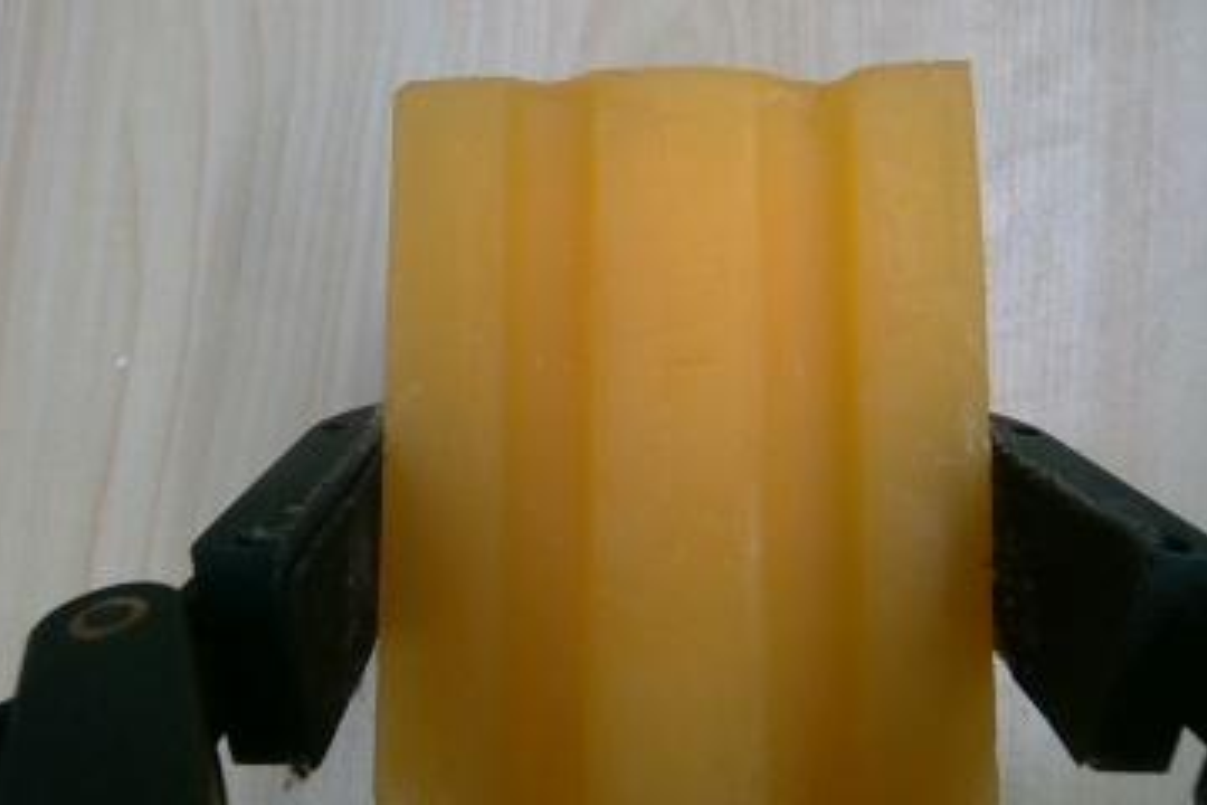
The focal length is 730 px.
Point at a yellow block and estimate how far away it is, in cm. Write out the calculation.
Position in the image: (685, 538)
Edge pixels: (387, 434), (984, 434)
Span in pixels = 984 - 387 = 597 px
True span: about 6.4 cm
Depth = focal length * true span / span in pixels = 730 * 6.4 / 597 = 7.8 cm
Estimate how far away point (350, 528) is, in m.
0.07
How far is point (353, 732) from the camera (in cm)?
17.1
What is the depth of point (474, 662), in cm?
7.6
